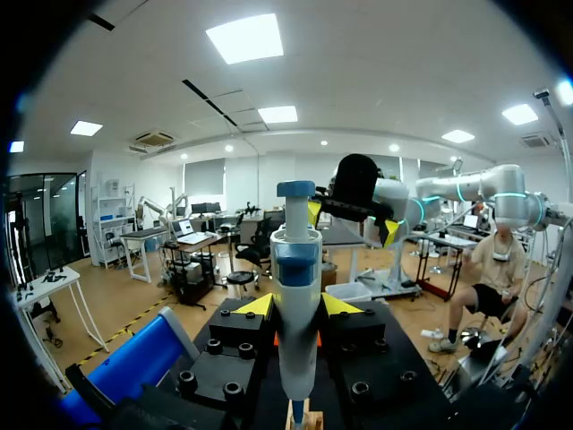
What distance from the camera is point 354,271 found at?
1947 mm

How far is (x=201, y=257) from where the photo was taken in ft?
7.980

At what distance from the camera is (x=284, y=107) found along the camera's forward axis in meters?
2.521

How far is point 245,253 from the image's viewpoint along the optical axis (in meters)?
2.333

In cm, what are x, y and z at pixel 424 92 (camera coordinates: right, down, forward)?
(166.7, -169.9, 158.0)

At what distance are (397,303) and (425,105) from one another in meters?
2.774

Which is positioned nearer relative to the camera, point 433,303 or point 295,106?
point 433,303

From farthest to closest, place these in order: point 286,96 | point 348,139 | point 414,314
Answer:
point 348,139 → point 286,96 → point 414,314

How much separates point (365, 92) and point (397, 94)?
0.456 m

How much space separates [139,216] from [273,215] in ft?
7.582

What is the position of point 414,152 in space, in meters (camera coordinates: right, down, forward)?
(3.285, -1.982, 4.281)

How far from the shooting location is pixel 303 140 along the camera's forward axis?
4.033 meters

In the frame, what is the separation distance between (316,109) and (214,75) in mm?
1717

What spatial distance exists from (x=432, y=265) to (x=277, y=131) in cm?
408.8

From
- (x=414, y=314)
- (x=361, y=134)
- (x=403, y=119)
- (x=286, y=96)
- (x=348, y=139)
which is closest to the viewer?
(x=414, y=314)

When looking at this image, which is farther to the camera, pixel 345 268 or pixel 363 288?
pixel 345 268

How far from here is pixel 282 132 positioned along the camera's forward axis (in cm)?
353.1

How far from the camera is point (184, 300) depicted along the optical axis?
6.333 ft

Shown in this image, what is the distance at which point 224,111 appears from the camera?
247.4 cm

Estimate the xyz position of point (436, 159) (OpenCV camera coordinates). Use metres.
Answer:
(4.438, -2.026, 4.549)

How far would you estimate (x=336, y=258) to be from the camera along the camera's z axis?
3.706 m

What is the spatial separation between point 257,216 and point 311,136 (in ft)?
7.458
